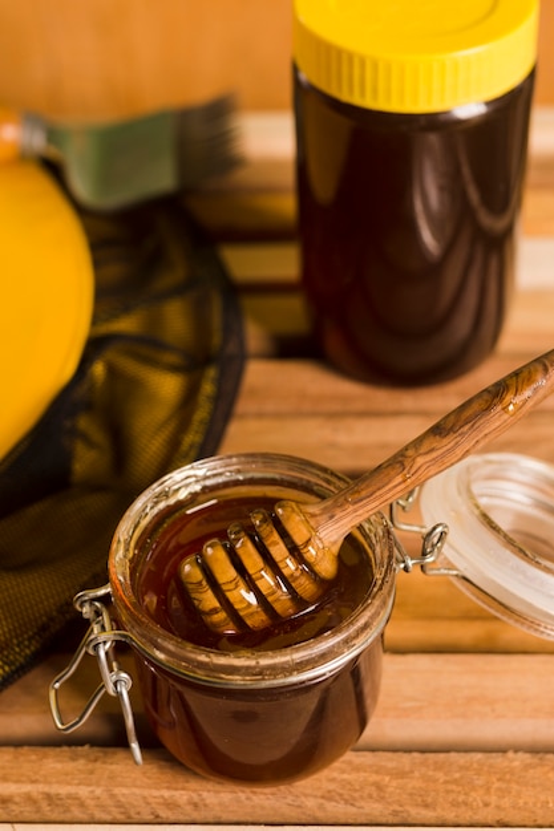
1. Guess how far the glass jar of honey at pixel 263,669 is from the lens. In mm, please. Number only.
511
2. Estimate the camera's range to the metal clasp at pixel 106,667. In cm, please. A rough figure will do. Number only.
54
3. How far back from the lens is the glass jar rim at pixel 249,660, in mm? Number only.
510
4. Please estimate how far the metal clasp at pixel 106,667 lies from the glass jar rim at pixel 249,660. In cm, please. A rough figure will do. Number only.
5
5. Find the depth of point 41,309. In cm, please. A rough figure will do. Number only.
67
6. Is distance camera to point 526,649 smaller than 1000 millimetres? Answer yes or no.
Yes
